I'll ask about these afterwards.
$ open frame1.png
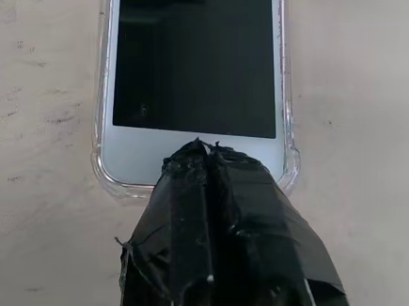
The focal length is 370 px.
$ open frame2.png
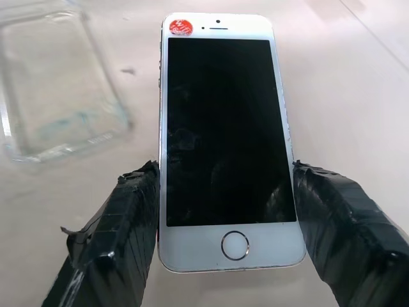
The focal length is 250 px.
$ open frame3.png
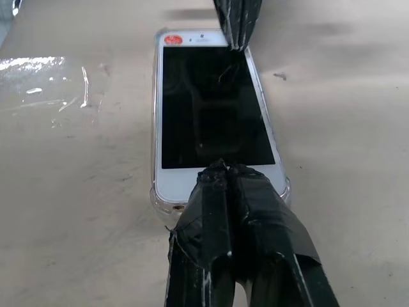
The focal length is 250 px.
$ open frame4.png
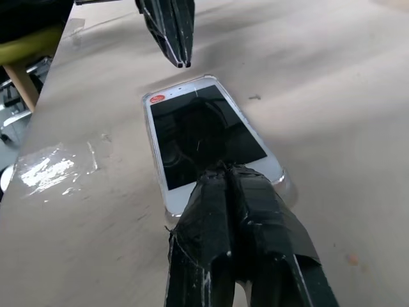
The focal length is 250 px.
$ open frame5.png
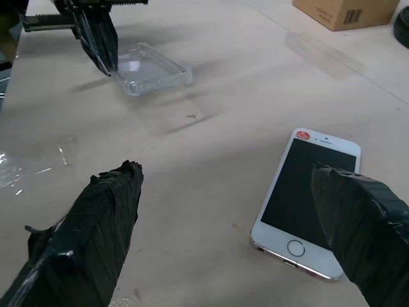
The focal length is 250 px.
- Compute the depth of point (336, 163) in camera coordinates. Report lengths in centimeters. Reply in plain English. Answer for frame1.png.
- 11.6 cm, roughly.
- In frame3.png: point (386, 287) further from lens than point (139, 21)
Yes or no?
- No
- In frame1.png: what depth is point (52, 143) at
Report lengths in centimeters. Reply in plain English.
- About 10.2 cm from the camera.
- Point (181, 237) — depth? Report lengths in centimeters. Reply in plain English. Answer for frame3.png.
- 6.1 cm, roughly.
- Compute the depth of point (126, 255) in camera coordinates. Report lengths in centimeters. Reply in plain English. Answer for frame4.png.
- Roughly 11.0 cm.
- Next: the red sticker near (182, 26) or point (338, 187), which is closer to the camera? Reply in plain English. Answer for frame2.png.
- The nearer one is point (338, 187).
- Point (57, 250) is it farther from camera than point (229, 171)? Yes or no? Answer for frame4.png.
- Yes
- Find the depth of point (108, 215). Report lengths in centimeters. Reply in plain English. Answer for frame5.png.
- It's roughly 6.8 cm from the lens.
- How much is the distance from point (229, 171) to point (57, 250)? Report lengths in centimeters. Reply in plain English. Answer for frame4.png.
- I get 9.5 cm.
